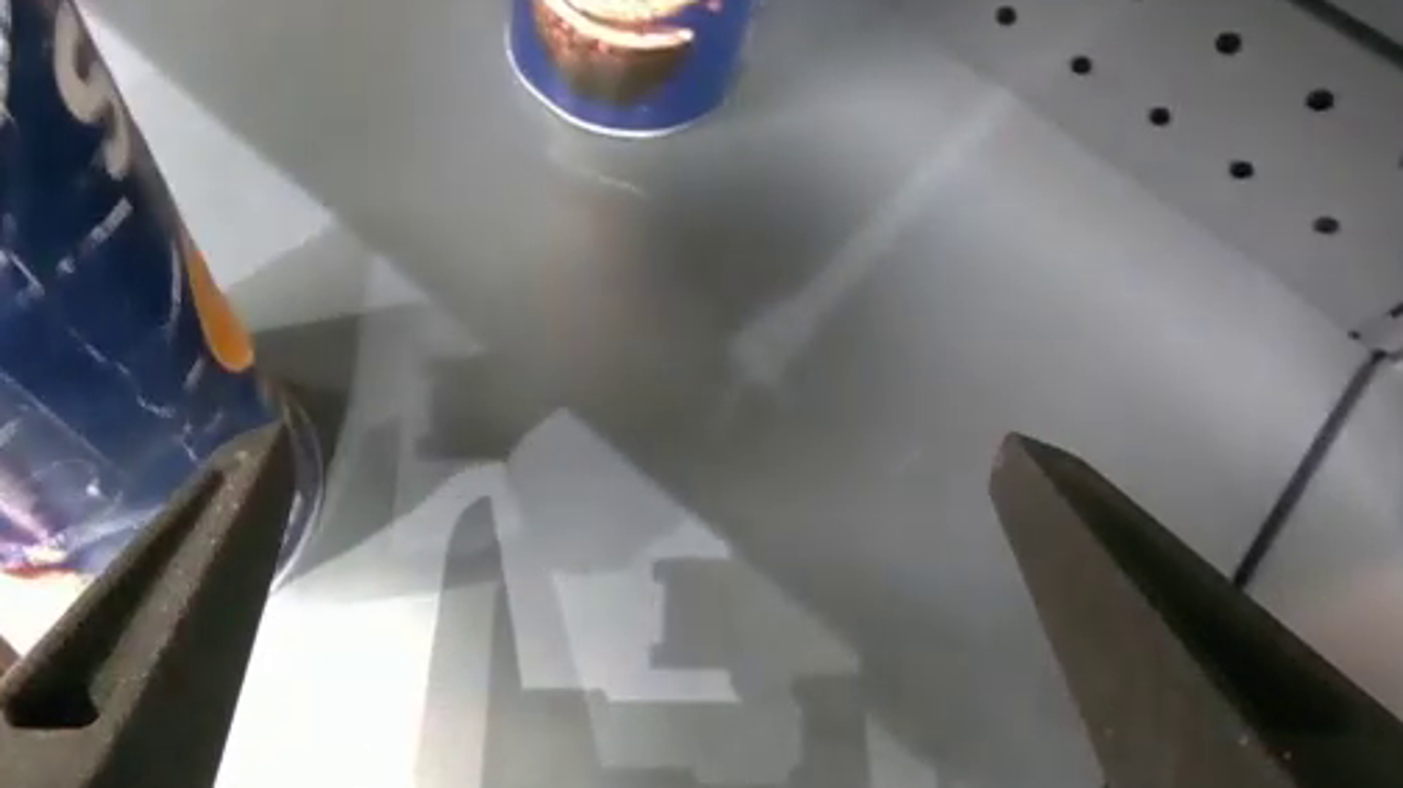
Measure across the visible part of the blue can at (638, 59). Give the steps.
Real size ≈ 6.3 cm
Endpoints: (513, 59), (739, 59)
Size in the image = 739 - 513 = 226 px
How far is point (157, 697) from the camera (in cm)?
7.9
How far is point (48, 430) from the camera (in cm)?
11.8
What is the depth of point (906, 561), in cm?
22.1
